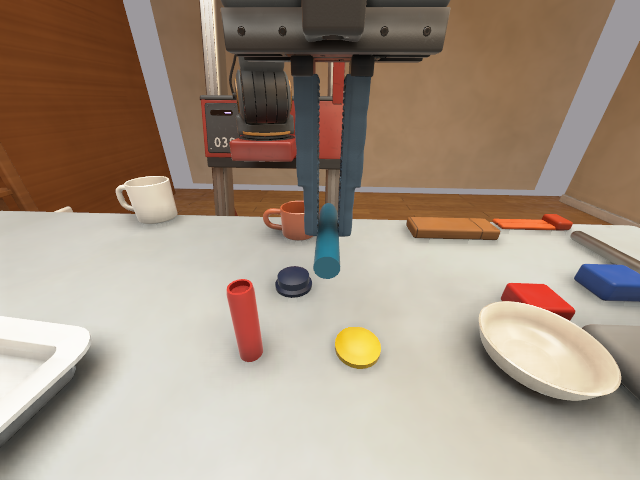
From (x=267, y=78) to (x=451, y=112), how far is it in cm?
308.6

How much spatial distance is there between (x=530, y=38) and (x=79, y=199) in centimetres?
441.7

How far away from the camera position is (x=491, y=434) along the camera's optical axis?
19.9 cm

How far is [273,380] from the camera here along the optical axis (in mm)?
236

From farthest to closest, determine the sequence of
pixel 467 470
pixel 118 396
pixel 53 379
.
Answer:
pixel 118 396 > pixel 53 379 > pixel 467 470

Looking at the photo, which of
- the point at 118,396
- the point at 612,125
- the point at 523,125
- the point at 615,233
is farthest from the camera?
the point at 523,125

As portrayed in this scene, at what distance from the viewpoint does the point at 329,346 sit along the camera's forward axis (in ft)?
0.883

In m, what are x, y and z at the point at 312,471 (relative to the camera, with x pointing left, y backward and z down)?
(0.005, -0.178, 0.163)

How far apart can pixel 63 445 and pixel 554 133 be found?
14.297 feet

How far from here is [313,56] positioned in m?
0.166

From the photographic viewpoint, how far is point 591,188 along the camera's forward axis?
261.8 centimetres

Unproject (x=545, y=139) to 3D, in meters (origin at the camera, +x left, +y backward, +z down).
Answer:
(-2.726, -3.049, -1.215)

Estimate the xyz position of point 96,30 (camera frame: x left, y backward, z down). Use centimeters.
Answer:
(177.4, -200.2, -166.3)

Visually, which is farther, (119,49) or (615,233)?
(119,49)

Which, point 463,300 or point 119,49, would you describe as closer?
point 463,300

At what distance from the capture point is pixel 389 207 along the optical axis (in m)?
2.742

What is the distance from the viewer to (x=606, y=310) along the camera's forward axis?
1.049 feet

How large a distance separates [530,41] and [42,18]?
4141mm

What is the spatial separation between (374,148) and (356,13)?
3291 mm

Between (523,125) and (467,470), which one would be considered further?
(523,125)

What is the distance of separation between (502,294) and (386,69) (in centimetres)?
316.7

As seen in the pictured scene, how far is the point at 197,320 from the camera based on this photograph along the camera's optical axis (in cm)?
29.9

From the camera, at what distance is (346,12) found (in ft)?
0.408
